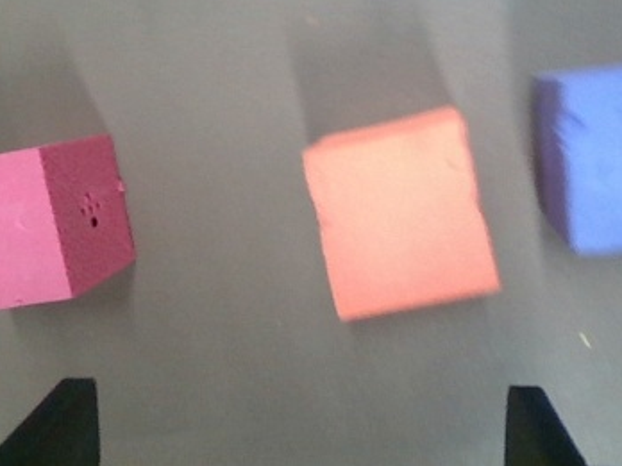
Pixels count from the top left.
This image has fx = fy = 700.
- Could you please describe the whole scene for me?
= Three coloured blocks rest on a plain grey surface: a pink one on the left, an orange one near the middle and a blue one partly cut off on the right. Two dark gripper tips show at the bottom corners, and the blocks cast soft shadows.
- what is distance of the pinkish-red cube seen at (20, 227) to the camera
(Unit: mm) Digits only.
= 272
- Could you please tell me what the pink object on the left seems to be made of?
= It seems to be made of a solid material such as painted wood or dense foam, with a few small holes in one side.
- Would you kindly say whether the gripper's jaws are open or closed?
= Open, with nothing held
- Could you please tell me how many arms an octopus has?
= An octopus has eight arms.
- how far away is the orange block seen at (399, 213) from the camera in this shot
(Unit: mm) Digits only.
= 247
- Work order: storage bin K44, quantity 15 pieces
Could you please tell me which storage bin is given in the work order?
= Bin K44
